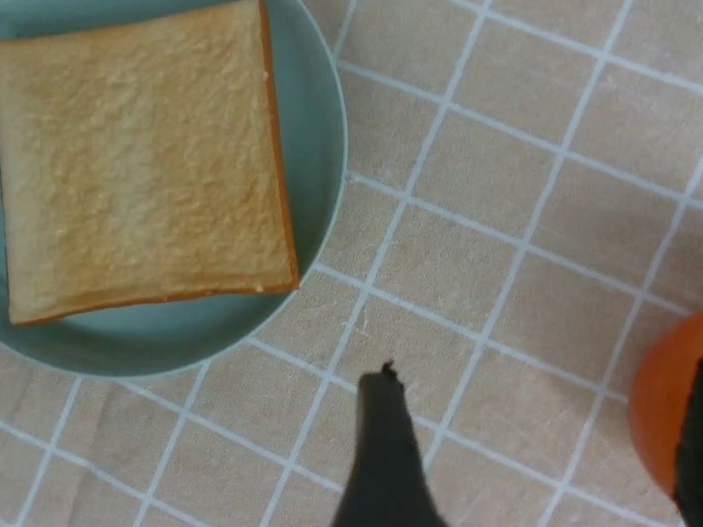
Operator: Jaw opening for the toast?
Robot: It's about 10.8 cm across.
